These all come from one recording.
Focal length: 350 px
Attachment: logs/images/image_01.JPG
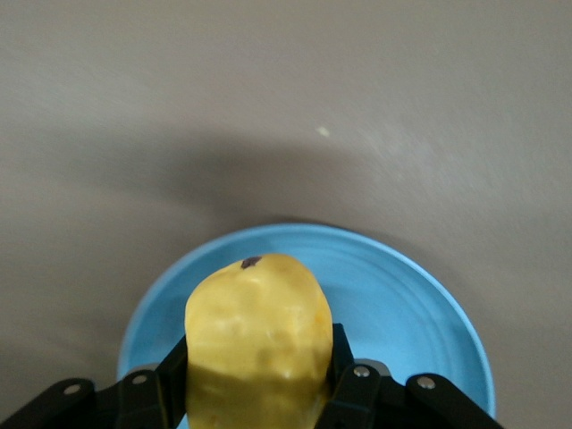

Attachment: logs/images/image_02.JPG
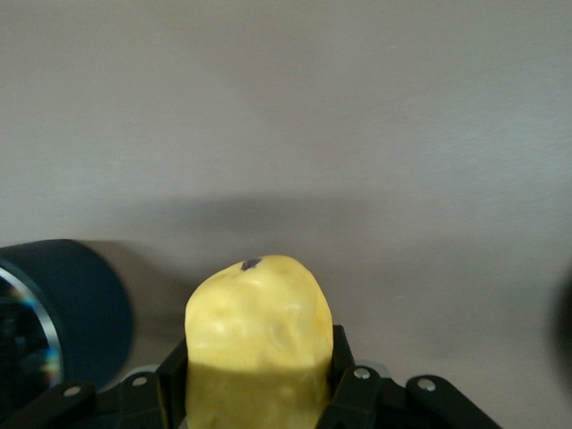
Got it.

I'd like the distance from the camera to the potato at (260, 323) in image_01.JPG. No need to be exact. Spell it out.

eleven centimetres

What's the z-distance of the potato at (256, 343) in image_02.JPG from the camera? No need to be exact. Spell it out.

twelve centimetres

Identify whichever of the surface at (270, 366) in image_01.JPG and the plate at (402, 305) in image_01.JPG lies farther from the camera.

the plate at (402, 305) in image_01.JPG

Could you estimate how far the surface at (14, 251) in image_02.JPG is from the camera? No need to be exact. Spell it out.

twenty-seven centimetres

